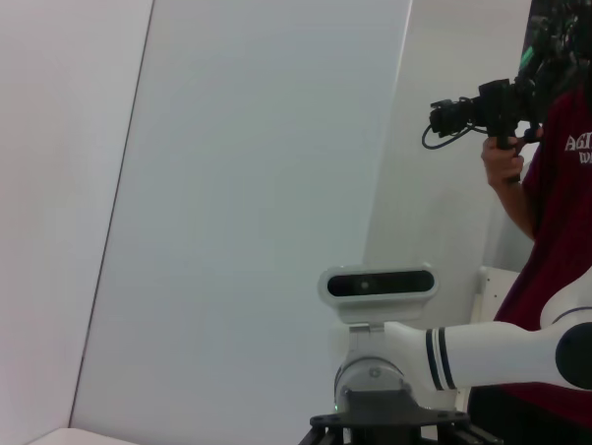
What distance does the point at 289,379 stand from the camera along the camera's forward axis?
0.842 metres

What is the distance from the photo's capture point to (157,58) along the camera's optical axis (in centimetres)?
85.3

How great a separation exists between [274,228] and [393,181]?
31.42 inches

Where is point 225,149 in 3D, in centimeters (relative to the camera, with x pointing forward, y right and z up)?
(84.8, -10.0, 10.4)

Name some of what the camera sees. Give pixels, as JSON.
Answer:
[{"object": "dark red shirt", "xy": [571, 233]}]

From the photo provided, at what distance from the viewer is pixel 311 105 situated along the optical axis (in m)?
0.848

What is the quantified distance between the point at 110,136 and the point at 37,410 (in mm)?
369

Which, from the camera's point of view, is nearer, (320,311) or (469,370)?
(469,370)

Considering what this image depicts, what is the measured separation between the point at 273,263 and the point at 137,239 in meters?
0.196

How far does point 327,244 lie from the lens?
2.767ft

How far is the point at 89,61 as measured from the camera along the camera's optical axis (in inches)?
29.63

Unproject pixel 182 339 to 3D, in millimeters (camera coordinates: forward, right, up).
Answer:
(845, -160, -165)

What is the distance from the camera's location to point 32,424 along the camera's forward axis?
752mm

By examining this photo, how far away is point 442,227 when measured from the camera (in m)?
1.580

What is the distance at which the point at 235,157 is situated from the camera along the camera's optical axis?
84.7 cm

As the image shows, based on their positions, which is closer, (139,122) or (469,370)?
(469,370)

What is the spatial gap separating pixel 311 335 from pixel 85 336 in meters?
0.317
